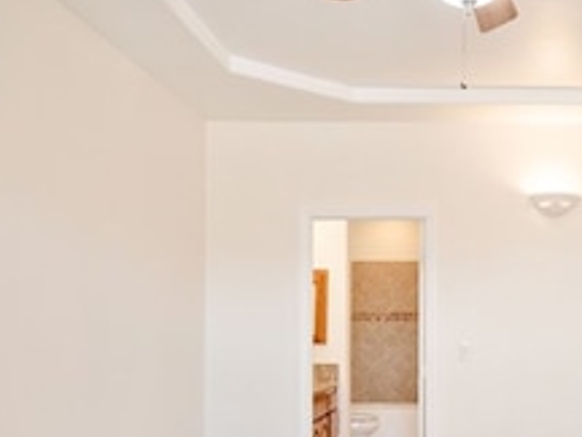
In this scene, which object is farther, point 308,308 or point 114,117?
point 308,308

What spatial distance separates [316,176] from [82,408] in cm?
208

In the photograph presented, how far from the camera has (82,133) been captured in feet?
11.8

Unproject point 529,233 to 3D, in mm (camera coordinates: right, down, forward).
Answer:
(1541, 82, 4413)

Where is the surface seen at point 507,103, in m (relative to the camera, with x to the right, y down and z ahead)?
(1.30, -0.69, 4.16)

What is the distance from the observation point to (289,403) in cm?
464

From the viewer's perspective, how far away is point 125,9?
11.2ft

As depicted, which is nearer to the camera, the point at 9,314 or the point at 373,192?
the point at 9,314

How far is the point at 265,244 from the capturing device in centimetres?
484

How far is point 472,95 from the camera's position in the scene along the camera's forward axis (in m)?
4.20

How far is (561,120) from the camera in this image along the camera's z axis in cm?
434

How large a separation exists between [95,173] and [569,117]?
2.68 meters

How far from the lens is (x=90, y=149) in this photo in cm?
365

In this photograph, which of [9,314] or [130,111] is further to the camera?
[130,111]

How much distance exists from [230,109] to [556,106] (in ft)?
6.52

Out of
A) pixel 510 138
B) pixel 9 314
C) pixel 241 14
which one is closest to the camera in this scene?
pixel 9 314

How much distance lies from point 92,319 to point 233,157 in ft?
5.60

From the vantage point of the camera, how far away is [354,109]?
14.7ft

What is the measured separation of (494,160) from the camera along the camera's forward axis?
4527mm

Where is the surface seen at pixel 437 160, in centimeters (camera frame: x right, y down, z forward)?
(97, -38, 461)

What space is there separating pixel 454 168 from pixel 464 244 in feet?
1.62

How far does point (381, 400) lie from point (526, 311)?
11.2ft

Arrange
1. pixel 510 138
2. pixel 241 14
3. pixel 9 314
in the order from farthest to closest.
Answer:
pixel 510 138
pixel 241 14
pixel 9 314
